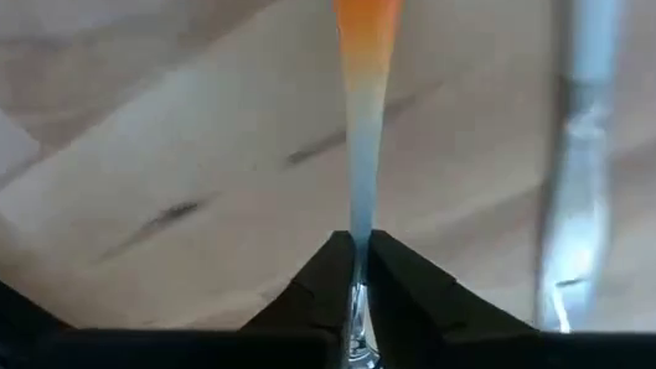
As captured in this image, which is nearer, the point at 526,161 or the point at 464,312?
the point at 464,312

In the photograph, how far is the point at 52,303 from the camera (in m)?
0.155

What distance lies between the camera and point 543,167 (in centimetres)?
11.5

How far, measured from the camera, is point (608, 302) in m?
0.152

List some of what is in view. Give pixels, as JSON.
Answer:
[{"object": "orange-handled utensil", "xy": [365, 27]}]

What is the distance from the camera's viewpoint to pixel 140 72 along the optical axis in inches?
3.82

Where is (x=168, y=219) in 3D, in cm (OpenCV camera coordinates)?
(-5.0, 1.1, 12.5)

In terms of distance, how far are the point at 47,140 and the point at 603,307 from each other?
196 mm

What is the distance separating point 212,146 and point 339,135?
34mm

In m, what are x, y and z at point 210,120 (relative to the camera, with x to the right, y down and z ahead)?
(-0.031, -0.017, 0.105)

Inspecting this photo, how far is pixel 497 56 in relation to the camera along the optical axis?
0.311 feet

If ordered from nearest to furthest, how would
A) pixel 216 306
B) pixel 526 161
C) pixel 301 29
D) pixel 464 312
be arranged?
pixel 464 312 → pixel 301 29 → pixel 526 161 → pixel 216 306

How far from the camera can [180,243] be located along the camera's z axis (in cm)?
13.1

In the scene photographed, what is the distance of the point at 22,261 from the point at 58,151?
57 millimetres

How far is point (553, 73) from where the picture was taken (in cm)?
9.7

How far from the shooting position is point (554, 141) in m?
0.109

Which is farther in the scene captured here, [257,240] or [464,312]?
[257,240]

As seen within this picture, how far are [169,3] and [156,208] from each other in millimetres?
62
